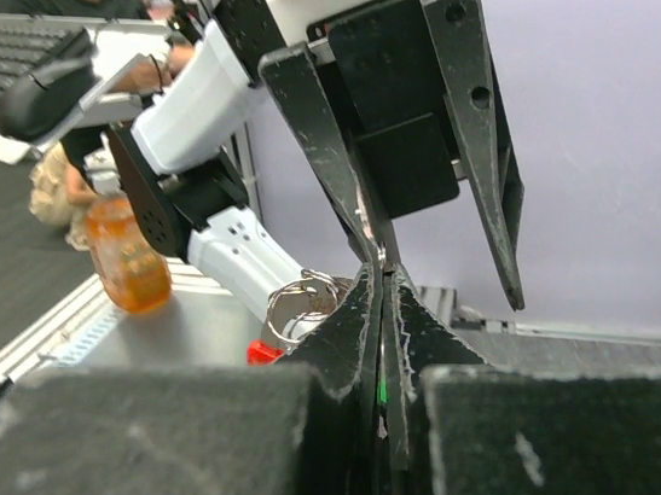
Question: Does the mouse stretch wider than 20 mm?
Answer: yep

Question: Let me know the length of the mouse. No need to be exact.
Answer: 101 mm

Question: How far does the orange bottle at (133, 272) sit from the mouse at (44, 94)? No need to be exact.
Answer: 331 mm

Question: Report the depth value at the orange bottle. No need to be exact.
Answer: 726 mm

